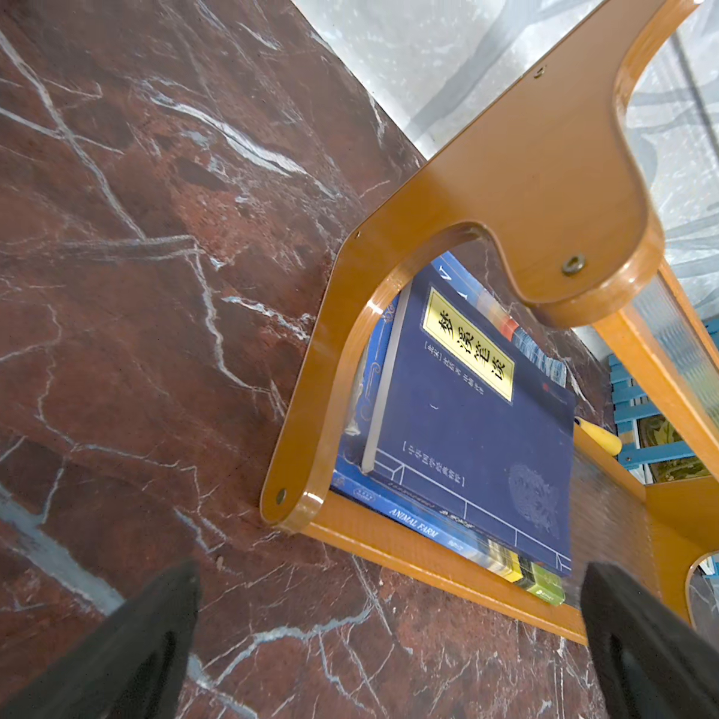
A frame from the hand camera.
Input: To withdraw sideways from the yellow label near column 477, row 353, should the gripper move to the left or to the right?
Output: Left.
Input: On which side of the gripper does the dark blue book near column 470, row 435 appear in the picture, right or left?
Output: Right.
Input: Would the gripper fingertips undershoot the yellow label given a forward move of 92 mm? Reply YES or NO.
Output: YES.
